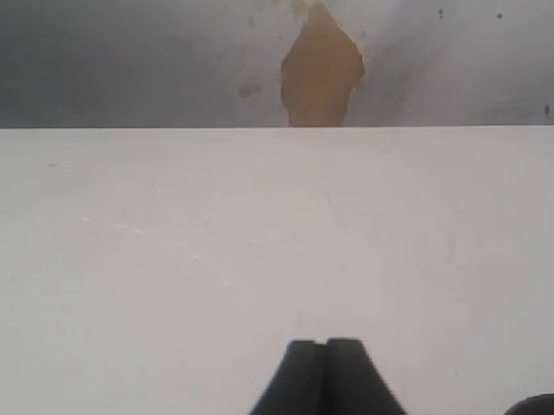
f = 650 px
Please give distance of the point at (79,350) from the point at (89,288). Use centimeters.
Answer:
6.7
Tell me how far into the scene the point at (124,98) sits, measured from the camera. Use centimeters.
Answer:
93.7
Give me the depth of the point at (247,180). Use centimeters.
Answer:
62.3
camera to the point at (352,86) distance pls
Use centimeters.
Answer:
87.9
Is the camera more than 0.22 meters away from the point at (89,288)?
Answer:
yes
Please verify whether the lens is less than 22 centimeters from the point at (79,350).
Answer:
no
